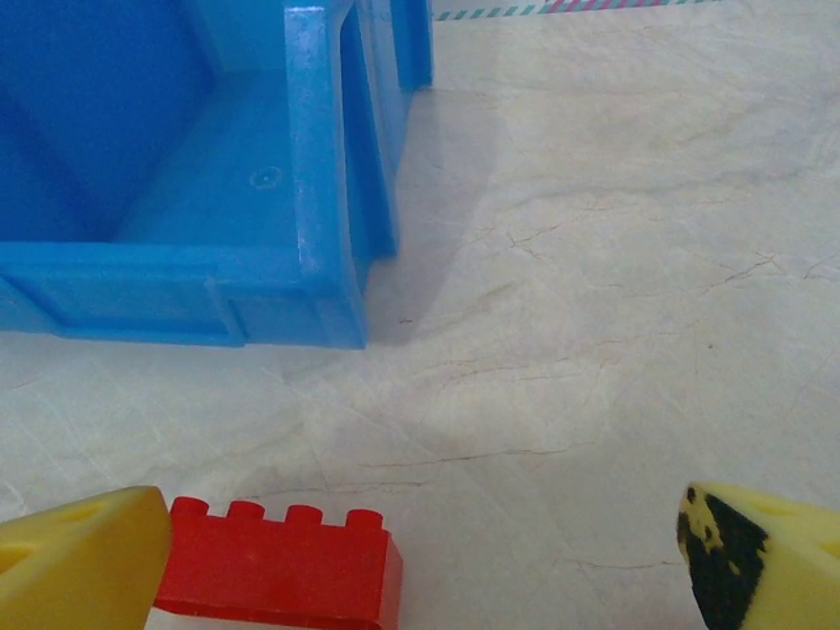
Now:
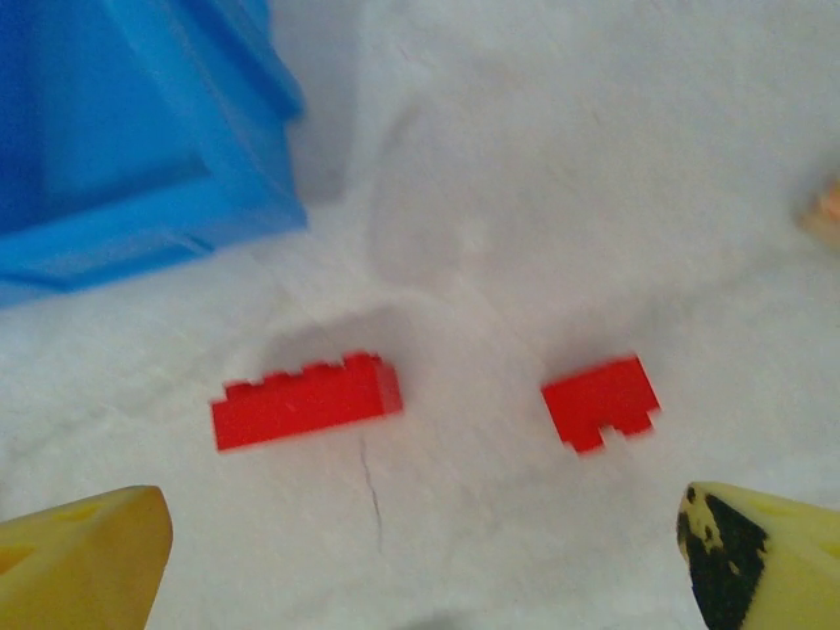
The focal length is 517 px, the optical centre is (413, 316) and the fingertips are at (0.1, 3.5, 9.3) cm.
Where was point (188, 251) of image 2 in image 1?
[222, 329]
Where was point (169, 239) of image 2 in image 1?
[213, 305]
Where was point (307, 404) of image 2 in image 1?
[277, 565]
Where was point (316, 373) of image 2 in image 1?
[304, 526]
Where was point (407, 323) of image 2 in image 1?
[438, 507]
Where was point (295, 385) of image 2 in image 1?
[271, 533]
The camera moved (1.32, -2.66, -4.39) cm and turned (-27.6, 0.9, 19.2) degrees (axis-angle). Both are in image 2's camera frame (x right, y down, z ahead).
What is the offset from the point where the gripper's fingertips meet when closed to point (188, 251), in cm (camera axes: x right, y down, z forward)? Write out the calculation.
Match in image 1: (222, 329)
Lens distortion: small
With the camera's turn undone = (222, 329) rotated by (27.6, -0.9, -19.2) degrees = (169, 141)
Parallax in y = 141 - 251 = -110 px
Pixels from centre = 141 - 316 = -175 px
Depth = (focal length * move down - pixels from centre * move ahead) / parallax = (517 * (-2.66) - (-175) * (-4.39)) / (-110) = (-1375.22 - 768.25) / (-110) = -2143.47 / (-110) = 19.5 cm
Right of the camera = (x - centre x) * depth / focal length = (188 - 413) * 19.5 / 517 = -8.5 cm
Down from the camera = (y - centre y) * depth / focal length = (251 - 316) * 19.5 / 517 = -2.5 cm
From the fingertips = (right, down, depth) - fingertips = (-8.5, -2.5, 19.5) - (0.1, 3.5, 9.3) = (-8.6, -6.0, 10.2) cm
Between the fingers? no
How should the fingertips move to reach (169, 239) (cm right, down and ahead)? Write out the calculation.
Match in image 1: (213, 305)
Lens distortion: small
With the camera's turn undone = (213, 305) rotated by (27.6, -0.9, -19.2) degrees = (146, 118)
Parallax in y = 118 - 239 = -121 px
Pixels from centre = 118 - 316 = -198 px
Depth = (focal length * move down - pixels from centre * move ahead) / parallax = (517 * (-2.66) - (-198) * (-4.39)) / (-121) = (-1375.22 - 869.22) / (-121) = -2244.44 / (-121) = 18.5 cm
Right of the camera = (x - centre x) * depth / focal length = (169 - 413) * 18.5 / 517 = -8.7 cm
Down from the camera = (y - centre y) * depth / focal length = (239 - 316) * 18.5 / 517 = -2.8 cm
From the fingertips = (right, down, depth) - fingertips = (-8.7, -2.8, 18.5) - (0.1, 3.5, 9.3) = (-8.8, -6.3, 9.2) cm
Between the fingers? no
